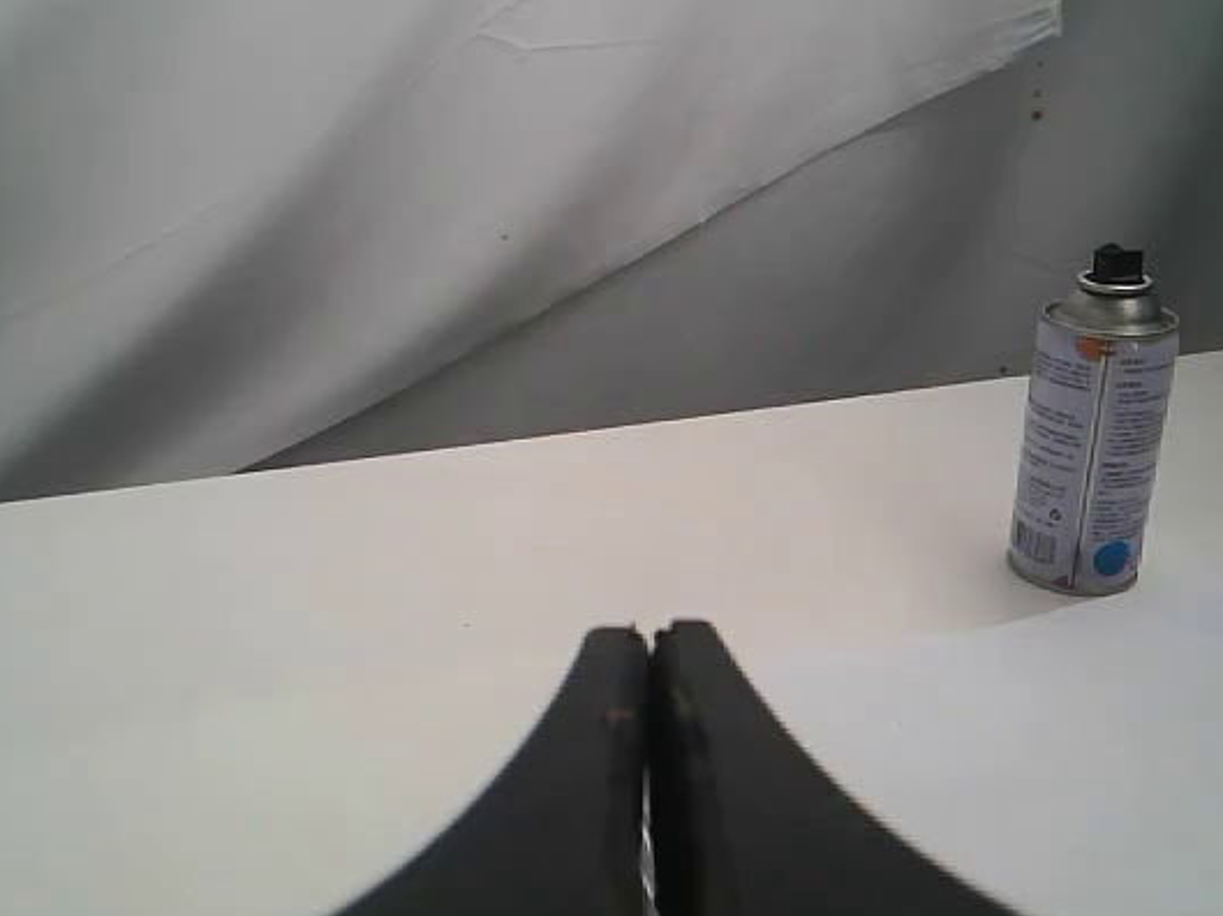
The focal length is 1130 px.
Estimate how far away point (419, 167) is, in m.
0.898
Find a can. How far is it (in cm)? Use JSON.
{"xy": [1099, 456], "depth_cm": 50.9}
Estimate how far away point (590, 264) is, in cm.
98.2
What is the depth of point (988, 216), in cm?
111.2
